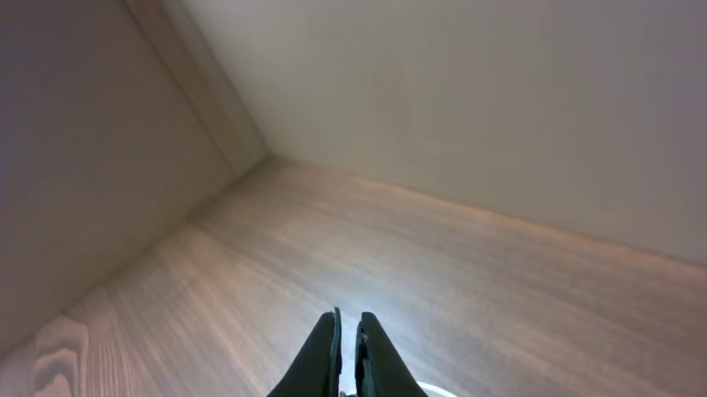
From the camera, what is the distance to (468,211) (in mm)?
525

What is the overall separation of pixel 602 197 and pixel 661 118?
106mm

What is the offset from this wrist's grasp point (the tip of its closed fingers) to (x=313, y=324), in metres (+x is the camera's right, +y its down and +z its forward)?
(-0.048, 0.134, 0.379)

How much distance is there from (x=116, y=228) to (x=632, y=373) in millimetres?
897

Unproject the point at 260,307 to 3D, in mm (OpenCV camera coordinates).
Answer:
(-135, 165, 538)

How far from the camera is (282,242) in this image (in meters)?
0.644

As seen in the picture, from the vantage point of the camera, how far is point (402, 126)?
1.718ft

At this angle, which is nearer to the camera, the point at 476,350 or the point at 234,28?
the point at 476,350

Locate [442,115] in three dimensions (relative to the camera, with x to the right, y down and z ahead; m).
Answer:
(0.118, -0.105, 0.455)

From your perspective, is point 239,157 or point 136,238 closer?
point 136,238

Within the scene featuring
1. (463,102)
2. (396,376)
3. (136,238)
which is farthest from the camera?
(136,238)

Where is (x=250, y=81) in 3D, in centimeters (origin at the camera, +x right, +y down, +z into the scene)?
(-21.6, -25.4, 77.5)

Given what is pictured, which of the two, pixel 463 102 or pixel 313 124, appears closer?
pixel 463 102

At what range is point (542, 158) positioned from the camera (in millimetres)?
393

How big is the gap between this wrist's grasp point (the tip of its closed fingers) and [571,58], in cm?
32.8

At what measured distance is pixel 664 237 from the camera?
0.354 metres

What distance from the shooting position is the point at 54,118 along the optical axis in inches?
26.92

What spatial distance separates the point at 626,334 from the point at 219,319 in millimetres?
513

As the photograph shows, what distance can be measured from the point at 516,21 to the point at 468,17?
47 mm

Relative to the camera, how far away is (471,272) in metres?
0.444

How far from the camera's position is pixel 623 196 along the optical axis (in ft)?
1.172

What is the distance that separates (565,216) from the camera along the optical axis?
42.3 centimetres

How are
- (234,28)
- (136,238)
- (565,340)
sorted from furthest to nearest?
(136,238), (234,28), (565,340)

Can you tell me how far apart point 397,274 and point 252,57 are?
50.8 cm

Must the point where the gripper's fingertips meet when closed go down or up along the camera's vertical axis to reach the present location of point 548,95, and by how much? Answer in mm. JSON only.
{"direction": "up", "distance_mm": 134}

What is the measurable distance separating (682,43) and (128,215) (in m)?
0.918

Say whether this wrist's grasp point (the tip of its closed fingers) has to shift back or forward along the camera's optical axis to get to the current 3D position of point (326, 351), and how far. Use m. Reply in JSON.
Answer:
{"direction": "back", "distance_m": 0.025}
